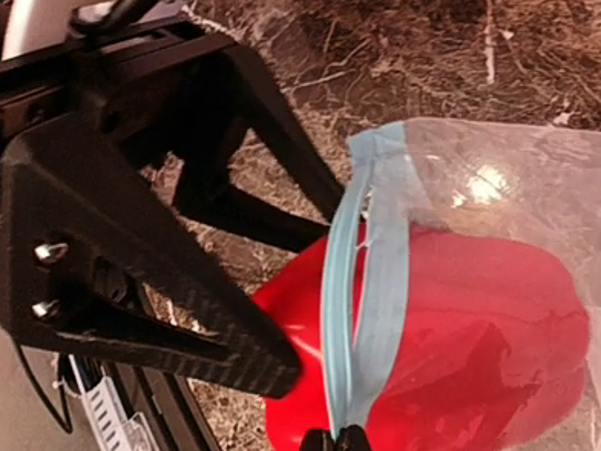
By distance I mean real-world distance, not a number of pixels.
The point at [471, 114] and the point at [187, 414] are 12.1 inches apart.
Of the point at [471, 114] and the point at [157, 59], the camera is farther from the point at [471, 114].
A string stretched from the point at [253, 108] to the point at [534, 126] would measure 8.5 inches.
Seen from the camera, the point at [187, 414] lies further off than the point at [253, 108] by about 8.9 inches.
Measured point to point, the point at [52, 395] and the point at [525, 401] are 19.9 inches apart.
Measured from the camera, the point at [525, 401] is 5.1 inches away.
